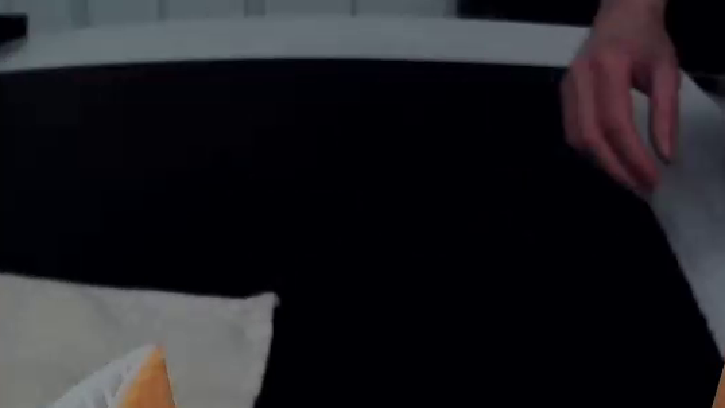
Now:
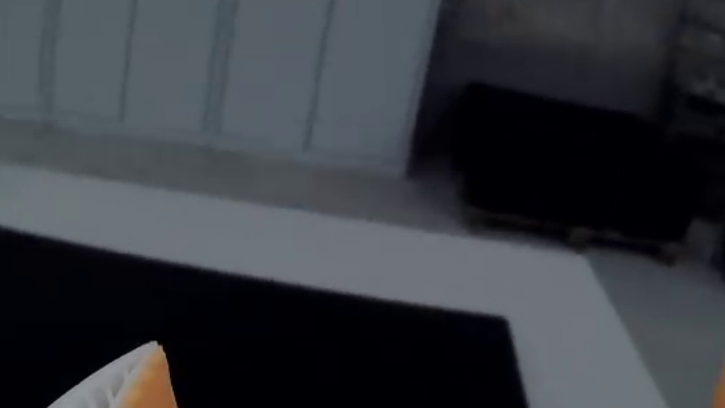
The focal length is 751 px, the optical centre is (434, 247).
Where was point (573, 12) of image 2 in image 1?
out of view
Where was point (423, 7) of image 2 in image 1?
out of view
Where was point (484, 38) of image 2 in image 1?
out of view
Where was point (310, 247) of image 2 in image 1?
[368, 25]
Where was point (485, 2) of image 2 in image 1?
out of view
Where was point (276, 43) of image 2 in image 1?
out of view
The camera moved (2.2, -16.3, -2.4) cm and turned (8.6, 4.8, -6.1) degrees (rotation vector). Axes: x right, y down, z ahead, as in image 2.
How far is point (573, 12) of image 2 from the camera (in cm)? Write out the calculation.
Match in image 1: out of view, so can't triangulate
Depth by eye ≈ 337.8 cm
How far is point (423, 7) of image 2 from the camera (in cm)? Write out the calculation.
Match in image 1: out of view, so can't triangulate
Depth by eye ≈ 311.7 cm
